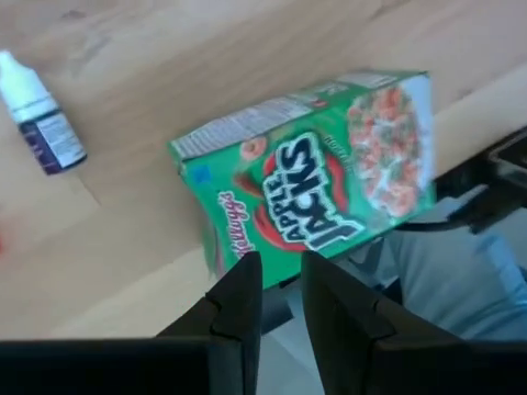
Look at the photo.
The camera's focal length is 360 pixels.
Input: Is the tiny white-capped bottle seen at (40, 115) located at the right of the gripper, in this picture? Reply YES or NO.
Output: NO
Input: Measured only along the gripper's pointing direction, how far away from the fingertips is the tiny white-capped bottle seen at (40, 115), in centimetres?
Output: 4.5 cm
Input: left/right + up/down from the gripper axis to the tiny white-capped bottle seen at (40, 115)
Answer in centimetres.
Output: left by 9.1 cm; up by 4.0 cm
